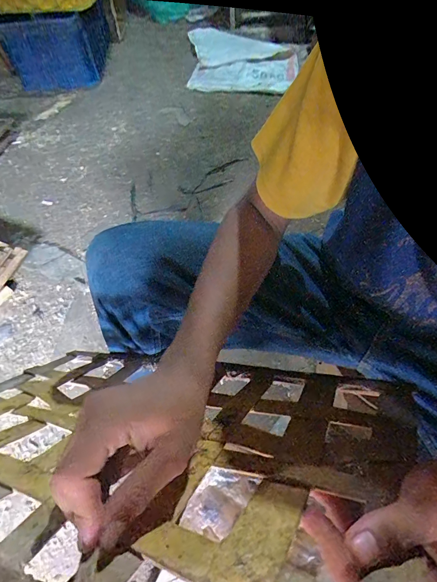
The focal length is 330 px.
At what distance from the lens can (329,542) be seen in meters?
0.202

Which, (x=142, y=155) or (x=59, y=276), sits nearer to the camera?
(x=59, y=276)

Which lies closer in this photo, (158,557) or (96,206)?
(158,557)

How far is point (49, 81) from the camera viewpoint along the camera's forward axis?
1.487 metres

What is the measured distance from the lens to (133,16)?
5.367 feet

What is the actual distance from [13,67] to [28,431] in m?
1.917

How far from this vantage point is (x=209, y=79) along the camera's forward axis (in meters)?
1.606

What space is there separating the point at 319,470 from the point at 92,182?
131.8 centimetres

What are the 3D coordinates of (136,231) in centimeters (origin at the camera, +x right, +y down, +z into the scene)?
(-10.0, -7.3, 40.6)

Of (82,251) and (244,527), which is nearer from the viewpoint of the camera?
(244,527)

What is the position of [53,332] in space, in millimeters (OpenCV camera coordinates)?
(-469, 119, 937)

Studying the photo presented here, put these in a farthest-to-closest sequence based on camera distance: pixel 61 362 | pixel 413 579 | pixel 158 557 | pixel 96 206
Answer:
pixel 96 206 → pixel 61 362 → pixel 158 557 → pixel 413 579

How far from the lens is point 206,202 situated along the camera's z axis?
1.232 meters

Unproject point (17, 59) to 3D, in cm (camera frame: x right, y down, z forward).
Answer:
(-87.0, -100.5, 142.7)

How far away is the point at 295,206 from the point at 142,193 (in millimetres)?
1029

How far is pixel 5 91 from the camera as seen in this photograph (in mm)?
1600

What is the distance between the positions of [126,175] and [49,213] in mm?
329

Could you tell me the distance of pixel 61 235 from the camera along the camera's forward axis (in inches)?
46.08

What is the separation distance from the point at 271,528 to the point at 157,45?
84.08 inches

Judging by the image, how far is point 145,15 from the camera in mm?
1643

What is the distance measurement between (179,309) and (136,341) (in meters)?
0.110

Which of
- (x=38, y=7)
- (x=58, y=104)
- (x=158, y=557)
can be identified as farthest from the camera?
(x=58, y=104)

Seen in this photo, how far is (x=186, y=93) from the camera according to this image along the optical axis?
1627 mm
